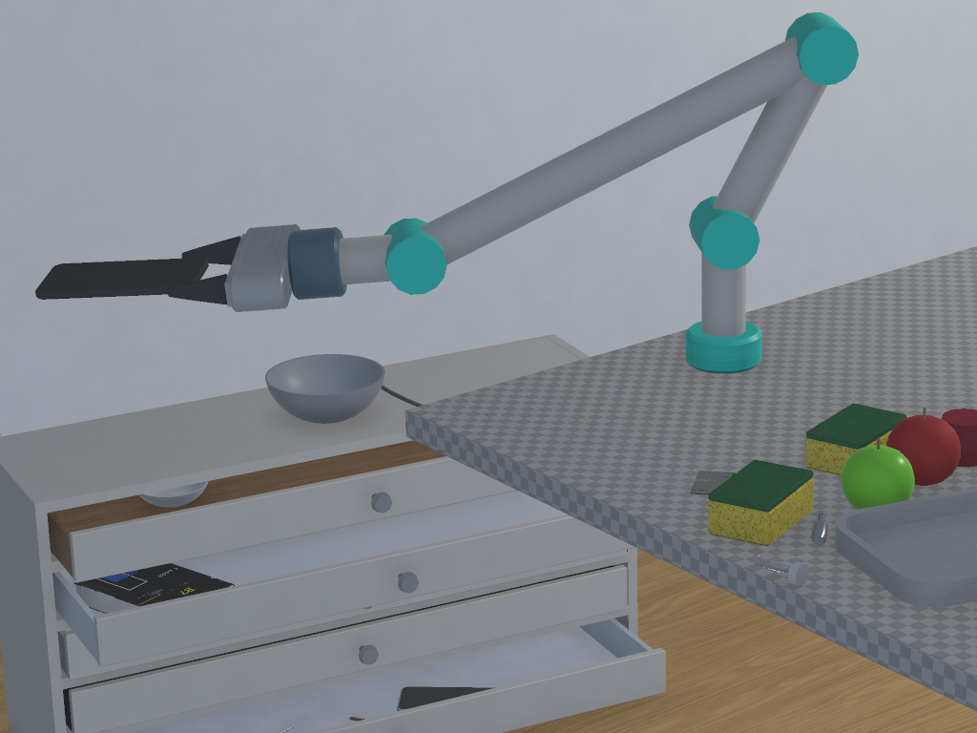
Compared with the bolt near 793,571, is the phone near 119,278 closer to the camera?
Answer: no
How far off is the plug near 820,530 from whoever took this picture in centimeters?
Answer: 232 centimeters
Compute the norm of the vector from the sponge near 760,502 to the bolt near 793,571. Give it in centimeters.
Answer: 10 centimeters
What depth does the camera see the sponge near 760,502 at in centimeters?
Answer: 232 centimeters
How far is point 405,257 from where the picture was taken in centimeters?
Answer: 261 centimeters
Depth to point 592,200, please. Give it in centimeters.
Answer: 472 centimeters
